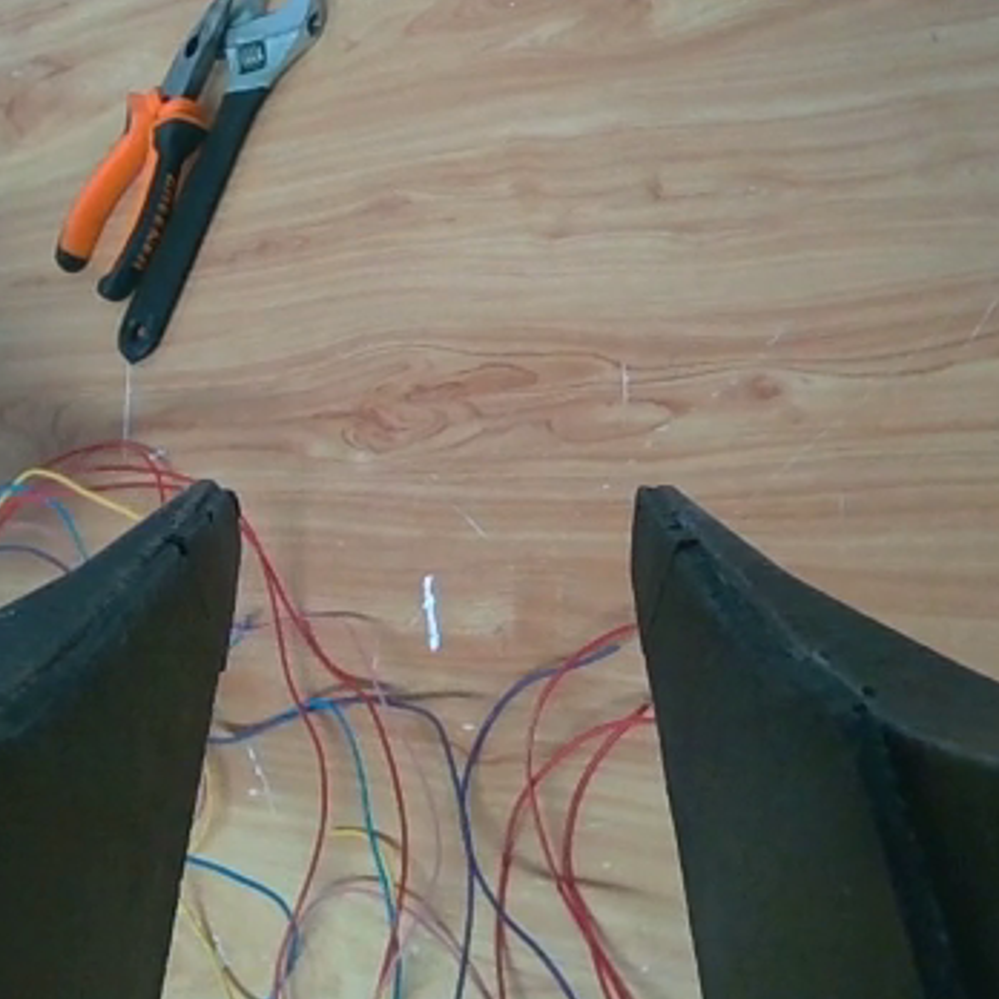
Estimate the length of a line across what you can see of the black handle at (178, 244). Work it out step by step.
True span ≈ 13.0 cm
Edges: (128, 360), (243, 94)
Span in pixels = √((243 - 128)² + (360 - 94)²) = 290 px
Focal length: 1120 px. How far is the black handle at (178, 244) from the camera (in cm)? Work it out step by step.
Distance from the camera = focal length · true span / span in pixels = 1120 · 13.0 / 290 = 50.2 cm
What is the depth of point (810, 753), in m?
0.079
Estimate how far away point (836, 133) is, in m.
0.360
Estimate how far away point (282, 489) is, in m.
0.438
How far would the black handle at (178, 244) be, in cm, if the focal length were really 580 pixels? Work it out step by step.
Distance from the camera = focal length · true span / span in pixels = 580 · 13.0 / 290 = 26.0 cm
